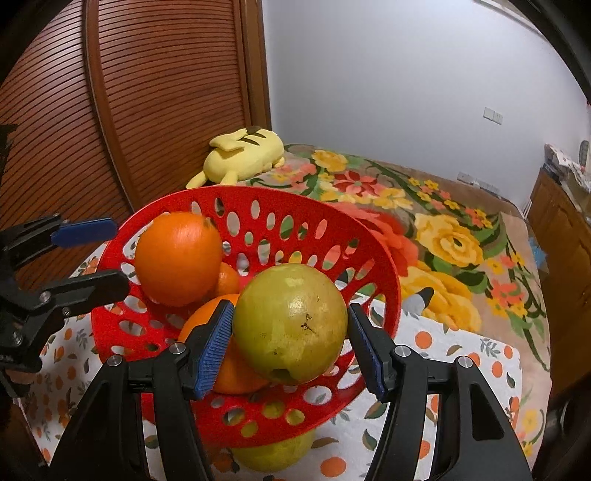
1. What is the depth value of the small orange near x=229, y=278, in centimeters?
21.2 cm.
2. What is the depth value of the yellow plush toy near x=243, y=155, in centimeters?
86.0 cm.
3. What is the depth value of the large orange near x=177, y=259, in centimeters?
15.2 cm.
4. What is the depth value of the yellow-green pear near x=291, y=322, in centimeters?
9.1 cm.
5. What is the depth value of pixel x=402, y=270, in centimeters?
60.5 cm.
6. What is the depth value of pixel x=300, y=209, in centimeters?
23.3 cm.
